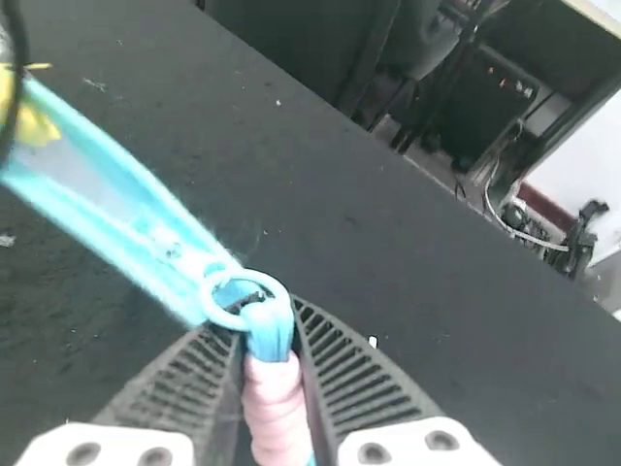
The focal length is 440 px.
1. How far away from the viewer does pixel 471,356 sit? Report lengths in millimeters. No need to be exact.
Around 361 mm
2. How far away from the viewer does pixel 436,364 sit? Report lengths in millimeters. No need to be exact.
Around 349 mm
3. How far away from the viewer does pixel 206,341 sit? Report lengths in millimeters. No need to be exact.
Around 104 mm
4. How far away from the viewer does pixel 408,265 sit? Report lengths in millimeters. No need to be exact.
Around 393 mm
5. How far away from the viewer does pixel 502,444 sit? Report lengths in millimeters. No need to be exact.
Around 328 mm
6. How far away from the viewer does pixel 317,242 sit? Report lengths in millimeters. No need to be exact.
Around 380 mm
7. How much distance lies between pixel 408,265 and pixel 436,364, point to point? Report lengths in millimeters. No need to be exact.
Around 87 mm
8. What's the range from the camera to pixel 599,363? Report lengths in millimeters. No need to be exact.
Around 391 mm
